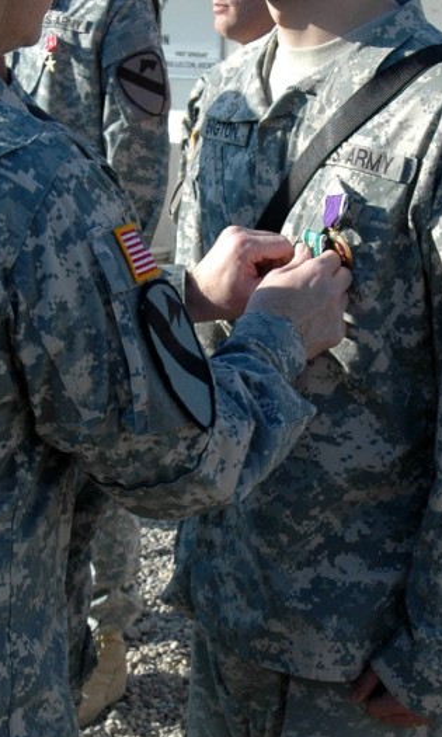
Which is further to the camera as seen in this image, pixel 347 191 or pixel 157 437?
pixel 347 191

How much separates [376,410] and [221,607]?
462 millimetres

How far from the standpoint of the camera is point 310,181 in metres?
2.46

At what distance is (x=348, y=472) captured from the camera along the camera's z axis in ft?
7.98

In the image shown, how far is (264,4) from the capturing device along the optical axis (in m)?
4.00

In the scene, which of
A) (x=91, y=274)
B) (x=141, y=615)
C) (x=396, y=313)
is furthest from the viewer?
(x=141, y=615)

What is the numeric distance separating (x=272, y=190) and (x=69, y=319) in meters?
0.90

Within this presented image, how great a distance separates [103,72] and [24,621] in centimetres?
314

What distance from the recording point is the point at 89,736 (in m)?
4.57

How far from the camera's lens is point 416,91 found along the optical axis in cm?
234

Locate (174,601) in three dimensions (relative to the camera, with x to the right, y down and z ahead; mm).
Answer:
(-86, 433, 2752)

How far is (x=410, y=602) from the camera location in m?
2.39

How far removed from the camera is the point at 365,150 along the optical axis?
7.77 ft

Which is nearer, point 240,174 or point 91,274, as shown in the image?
point 91,274

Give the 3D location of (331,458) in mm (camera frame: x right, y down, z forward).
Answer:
(180, 147, 2433)

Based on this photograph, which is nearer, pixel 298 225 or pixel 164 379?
pixel 164 379

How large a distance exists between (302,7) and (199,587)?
102 centimetres

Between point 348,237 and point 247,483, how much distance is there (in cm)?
55

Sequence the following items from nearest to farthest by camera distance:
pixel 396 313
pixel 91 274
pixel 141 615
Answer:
pixel 91 274 < pixel 396 313 < pixel 141 615

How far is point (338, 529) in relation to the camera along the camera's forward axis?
2.47 metres

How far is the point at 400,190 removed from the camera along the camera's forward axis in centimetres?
231

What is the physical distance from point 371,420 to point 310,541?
23 cm

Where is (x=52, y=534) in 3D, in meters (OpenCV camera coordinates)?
(-0.22, 0.22, 1.94)
